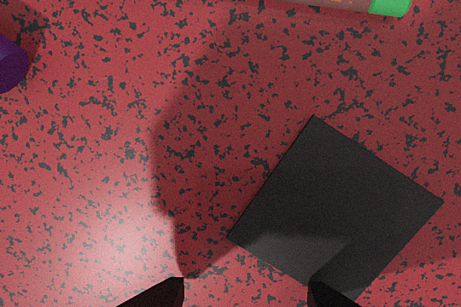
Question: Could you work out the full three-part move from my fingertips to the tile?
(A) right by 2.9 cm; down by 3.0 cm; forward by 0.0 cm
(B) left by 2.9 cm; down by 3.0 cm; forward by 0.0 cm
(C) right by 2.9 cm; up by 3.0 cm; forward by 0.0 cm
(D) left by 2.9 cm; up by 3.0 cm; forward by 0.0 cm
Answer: C

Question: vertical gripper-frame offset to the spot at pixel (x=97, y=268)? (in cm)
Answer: Up by 0.3 cm.

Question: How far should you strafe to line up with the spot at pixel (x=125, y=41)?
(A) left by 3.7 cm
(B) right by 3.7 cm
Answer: A

